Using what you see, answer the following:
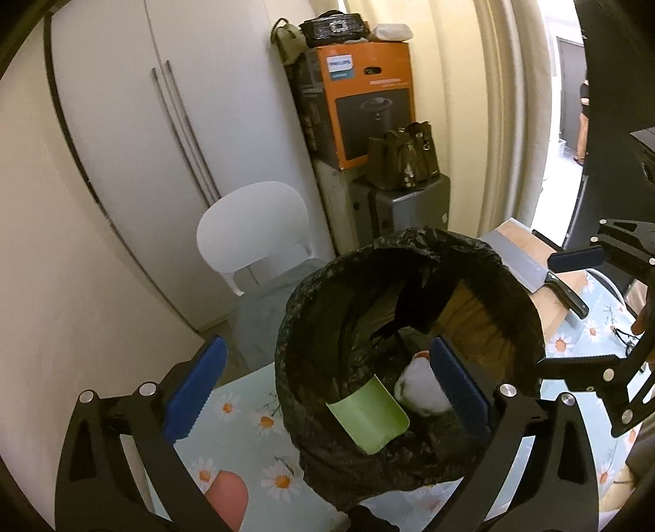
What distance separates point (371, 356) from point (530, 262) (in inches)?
14.69

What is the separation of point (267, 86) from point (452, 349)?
116.8cm

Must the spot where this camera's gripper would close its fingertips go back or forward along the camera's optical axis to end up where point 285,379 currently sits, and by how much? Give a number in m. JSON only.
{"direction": "forward", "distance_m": 0.057}

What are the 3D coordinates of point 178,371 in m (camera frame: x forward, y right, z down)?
(0.076, -0.055, 0.039)

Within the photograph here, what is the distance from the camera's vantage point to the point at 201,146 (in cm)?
89.4

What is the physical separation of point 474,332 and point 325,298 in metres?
0.192

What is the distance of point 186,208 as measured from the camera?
1009 mm

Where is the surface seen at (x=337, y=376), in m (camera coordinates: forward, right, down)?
(0.319, 0.014, 0.149)

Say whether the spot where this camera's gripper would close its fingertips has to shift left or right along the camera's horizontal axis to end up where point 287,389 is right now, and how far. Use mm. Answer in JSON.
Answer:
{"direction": "left", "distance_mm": 31}

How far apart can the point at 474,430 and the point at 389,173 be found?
0.924 m

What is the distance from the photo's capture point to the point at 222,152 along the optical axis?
0.956 meters

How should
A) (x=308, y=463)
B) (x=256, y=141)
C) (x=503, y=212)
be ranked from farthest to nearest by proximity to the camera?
1. (x=256, y=141)
2. (x=503, y=212)
3. (x=308, y=463)

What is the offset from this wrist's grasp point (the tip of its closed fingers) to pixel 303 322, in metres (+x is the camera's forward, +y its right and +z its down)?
(0.124, -0.023, 0.023)

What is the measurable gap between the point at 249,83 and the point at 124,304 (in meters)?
0.964

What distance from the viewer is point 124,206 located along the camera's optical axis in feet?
2.763

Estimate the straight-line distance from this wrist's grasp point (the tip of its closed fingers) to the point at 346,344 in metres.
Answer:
0.221

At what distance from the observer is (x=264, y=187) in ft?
2.720

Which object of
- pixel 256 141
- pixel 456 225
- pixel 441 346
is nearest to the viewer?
pixel 441 346

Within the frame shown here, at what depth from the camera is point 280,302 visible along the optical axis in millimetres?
881

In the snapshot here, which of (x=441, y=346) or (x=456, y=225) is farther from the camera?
(x=456, y=225)

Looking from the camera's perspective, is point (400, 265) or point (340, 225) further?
point (340, 225)

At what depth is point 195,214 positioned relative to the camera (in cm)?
104.7

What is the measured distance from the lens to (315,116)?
3.042ft

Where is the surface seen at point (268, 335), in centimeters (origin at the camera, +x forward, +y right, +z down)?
(77.7, -18.7, 22.2)

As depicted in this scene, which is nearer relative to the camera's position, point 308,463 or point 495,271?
point 308,463

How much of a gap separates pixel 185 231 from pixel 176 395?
1200mm

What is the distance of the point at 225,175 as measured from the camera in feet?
3.348
